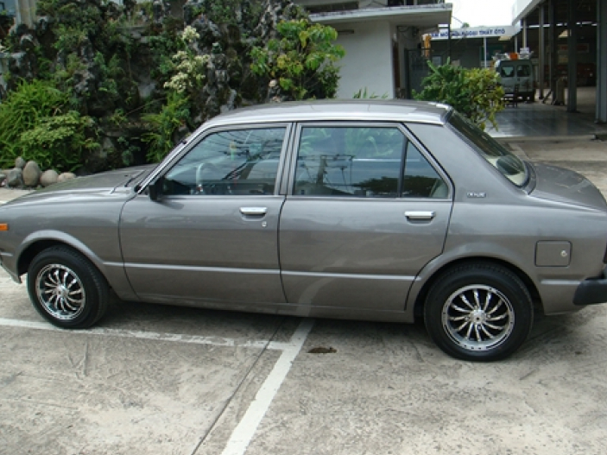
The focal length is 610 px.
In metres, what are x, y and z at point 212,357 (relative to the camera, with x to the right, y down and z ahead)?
(-0.64, 0.92, 4.30)

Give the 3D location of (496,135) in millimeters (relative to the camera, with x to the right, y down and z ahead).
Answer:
(5407, -2569, 17169)

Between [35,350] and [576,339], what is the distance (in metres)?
3.96

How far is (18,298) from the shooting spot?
5598mm

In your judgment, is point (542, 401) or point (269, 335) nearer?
point (542, 401)

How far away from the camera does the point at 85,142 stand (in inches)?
439

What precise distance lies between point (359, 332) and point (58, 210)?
2.48m

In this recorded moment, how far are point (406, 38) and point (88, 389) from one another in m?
16.7

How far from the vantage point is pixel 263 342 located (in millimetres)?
4515

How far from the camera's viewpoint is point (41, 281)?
474cm

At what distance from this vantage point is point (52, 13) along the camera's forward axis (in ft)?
40.0

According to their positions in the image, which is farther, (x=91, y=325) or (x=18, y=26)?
(x=18, y=26)

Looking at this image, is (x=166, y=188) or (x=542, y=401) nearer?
(x=542, y=401)

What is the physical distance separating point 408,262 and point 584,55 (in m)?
50.9

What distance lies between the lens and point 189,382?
3.99 metres

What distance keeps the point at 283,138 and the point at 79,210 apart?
165 cm

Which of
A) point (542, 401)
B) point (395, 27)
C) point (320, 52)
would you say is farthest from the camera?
point (395, 27)

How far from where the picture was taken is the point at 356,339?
451 centimetres

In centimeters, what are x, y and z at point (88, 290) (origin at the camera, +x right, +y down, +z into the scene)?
(-164, 48, 464)

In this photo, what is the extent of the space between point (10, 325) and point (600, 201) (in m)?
4.57

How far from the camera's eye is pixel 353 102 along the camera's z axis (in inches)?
176

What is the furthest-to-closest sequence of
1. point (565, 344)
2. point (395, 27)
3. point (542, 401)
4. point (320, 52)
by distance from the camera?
point (395, 27)
point (320, 52)
point (565, 344)
point (542, 401)

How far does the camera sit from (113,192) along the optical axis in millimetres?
4681
